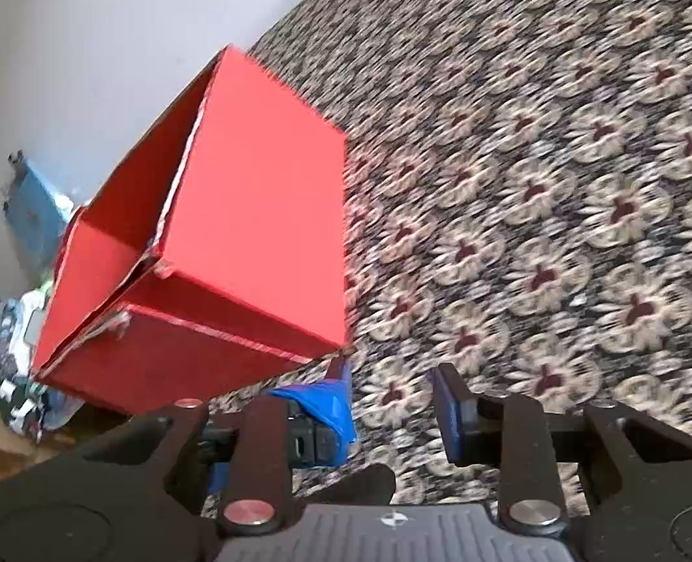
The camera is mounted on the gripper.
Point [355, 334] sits 30.9 centimetres from the camera.
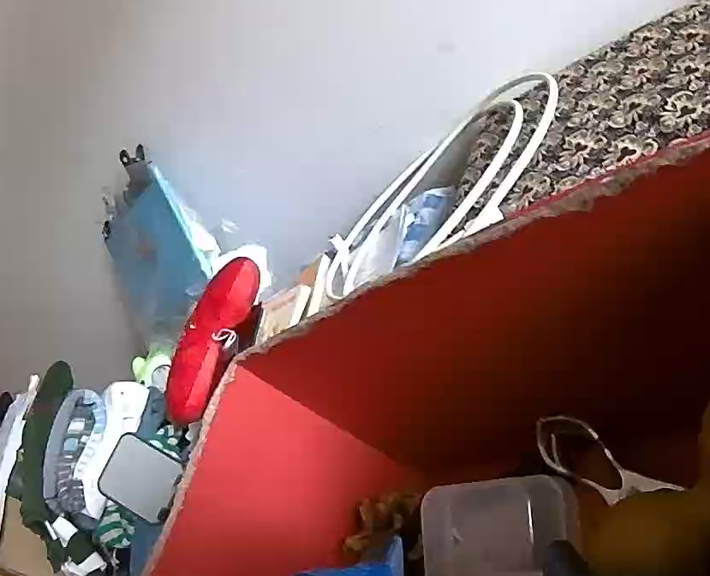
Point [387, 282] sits 21.1 centimetres from the camera.
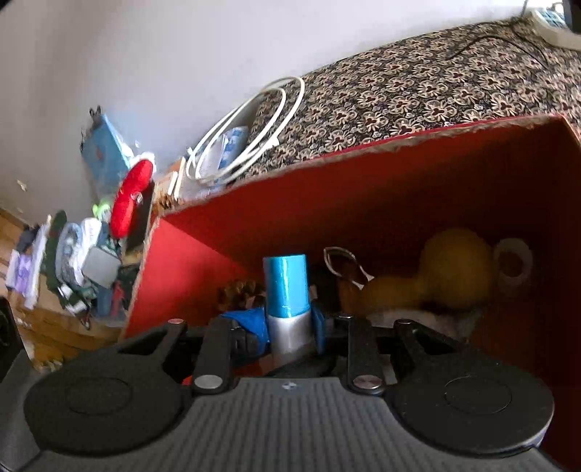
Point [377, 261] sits 20.8 centimetres from the camera.
